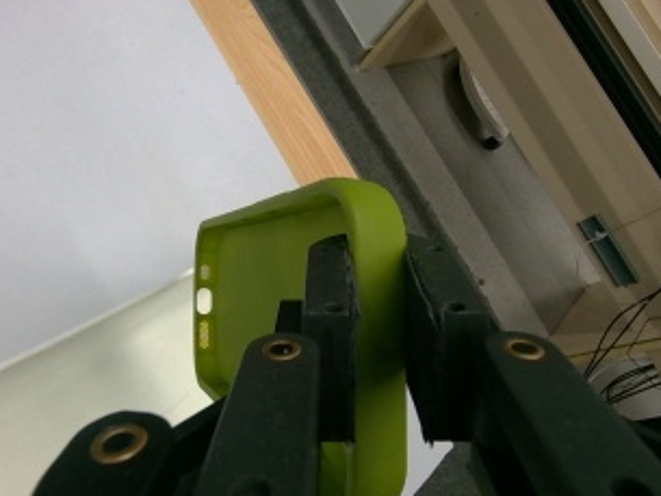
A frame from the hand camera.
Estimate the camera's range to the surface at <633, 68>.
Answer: 1062 millimeters.
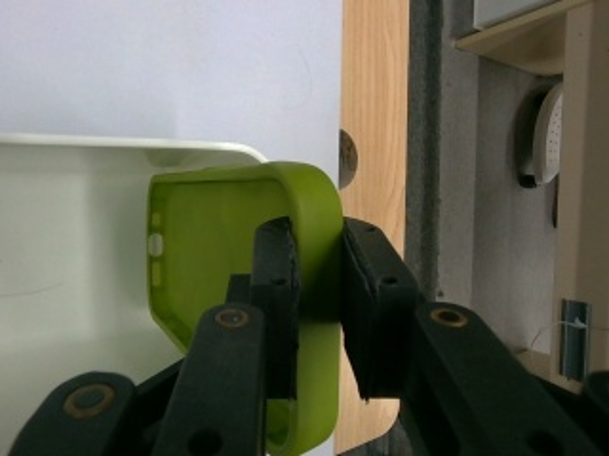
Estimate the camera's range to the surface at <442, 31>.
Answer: 1371 millimeters.
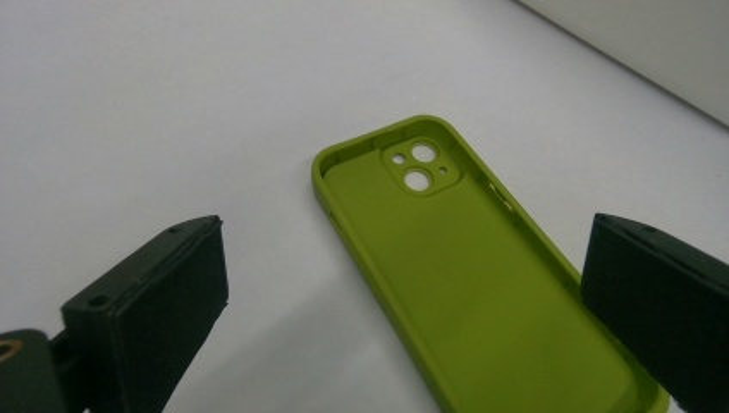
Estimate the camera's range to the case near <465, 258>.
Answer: 161 millimeters.
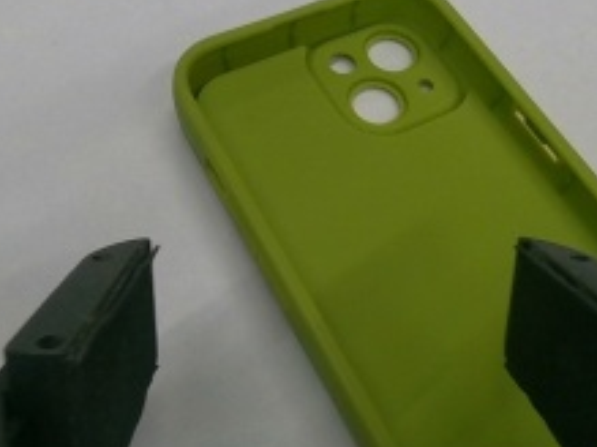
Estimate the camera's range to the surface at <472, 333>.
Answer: 127 millimeters.
